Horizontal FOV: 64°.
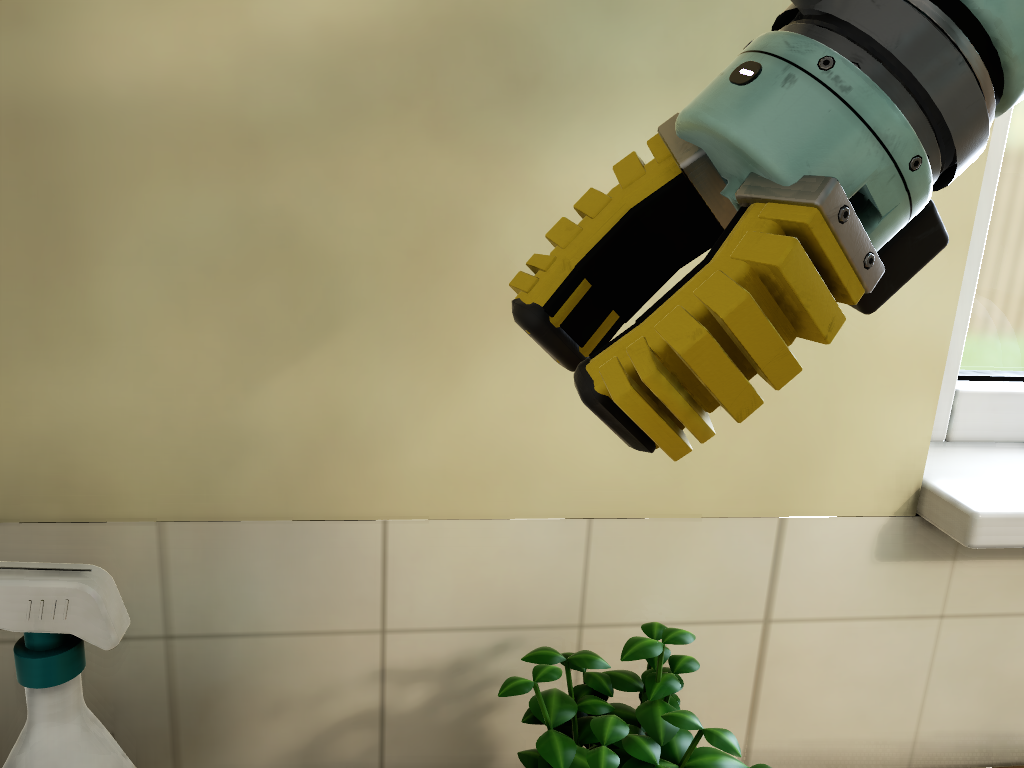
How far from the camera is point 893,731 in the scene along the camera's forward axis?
27.09 inches

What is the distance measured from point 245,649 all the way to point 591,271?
1.499 ft

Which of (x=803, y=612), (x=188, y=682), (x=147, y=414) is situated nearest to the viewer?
(x=147, y=414)

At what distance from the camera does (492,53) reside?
50.2 cm

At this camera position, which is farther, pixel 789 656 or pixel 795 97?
pixel 789 656

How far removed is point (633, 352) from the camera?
0.214m

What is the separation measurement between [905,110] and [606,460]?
0.399 meters

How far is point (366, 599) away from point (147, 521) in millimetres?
160

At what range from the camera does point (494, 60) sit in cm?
50.3

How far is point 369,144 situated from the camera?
50.7 cm

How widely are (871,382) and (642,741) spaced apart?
1.051ft

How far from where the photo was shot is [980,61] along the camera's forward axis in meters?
0.209

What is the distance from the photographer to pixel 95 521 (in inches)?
21.59

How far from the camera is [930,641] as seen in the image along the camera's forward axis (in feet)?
2.191

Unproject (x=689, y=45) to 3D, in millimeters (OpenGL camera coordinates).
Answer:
(113, 215, -517)

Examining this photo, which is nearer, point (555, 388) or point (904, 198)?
point (904, 198)

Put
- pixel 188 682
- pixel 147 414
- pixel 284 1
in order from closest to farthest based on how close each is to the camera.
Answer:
pixel 284 1, pixel 147 414, pixel 188 682

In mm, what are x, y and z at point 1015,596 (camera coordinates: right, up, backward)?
(414, -175, -667)

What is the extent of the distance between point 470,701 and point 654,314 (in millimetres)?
489

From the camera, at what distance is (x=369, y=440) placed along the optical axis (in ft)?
1.833

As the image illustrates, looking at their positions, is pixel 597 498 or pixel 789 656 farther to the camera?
pixel 789 656

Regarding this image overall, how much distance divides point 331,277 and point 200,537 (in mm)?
204

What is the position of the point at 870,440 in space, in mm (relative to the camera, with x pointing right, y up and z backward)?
(270, -43, -611)
